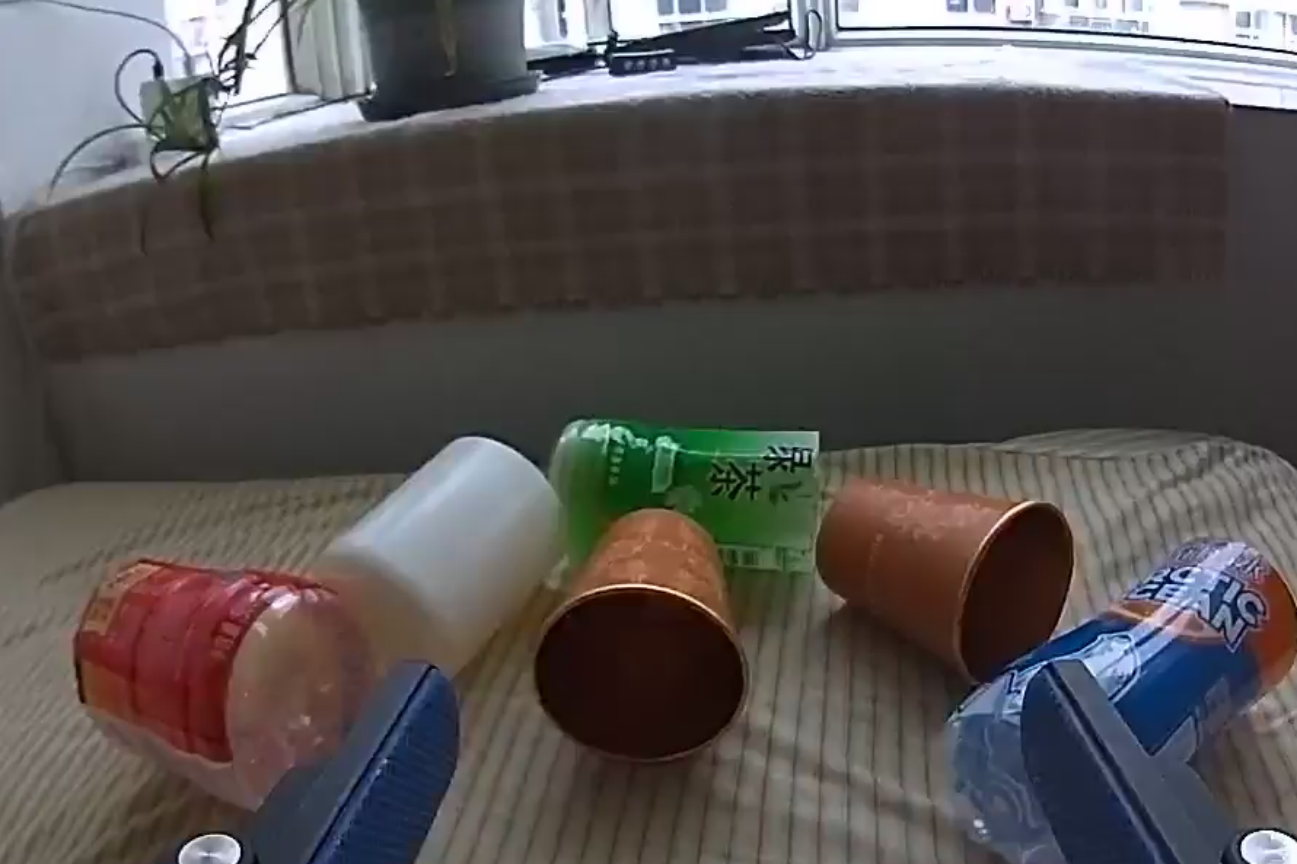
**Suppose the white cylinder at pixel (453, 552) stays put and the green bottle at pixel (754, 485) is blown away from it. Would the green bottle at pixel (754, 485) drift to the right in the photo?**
yes

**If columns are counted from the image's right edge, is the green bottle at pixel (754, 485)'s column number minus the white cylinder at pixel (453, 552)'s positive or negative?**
negative

